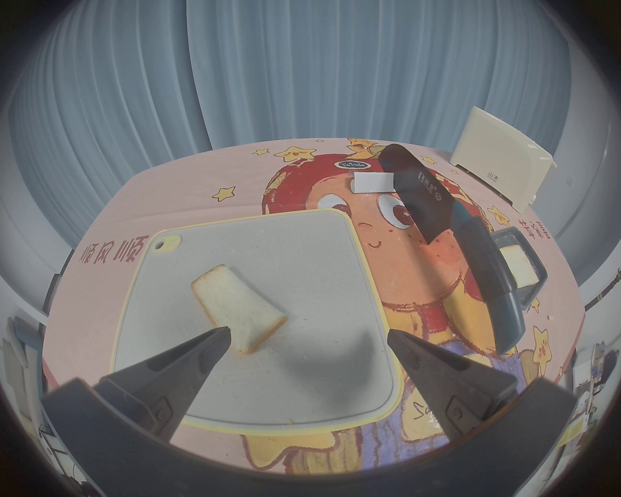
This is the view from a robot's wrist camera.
1. Tell me the distance from the viewpoint to the point at [388, 390].
Roughly 3.3 in from the viewpoint.
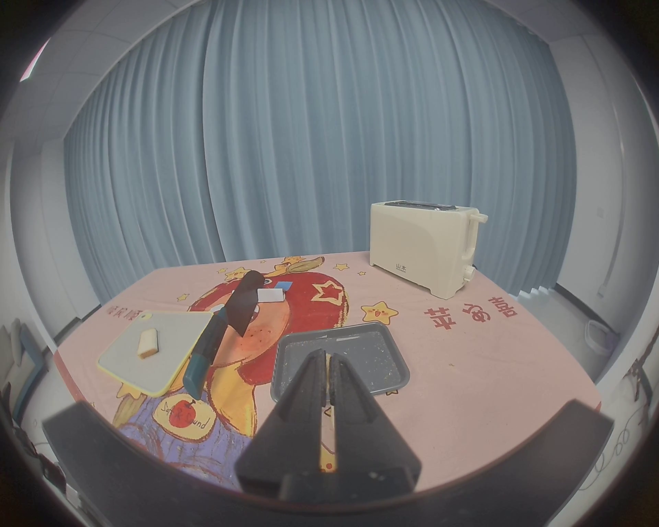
2. Tell me the distance from the viewpoint to the point at [268, 203].
Roughly 38.0 in from the viewpoint.
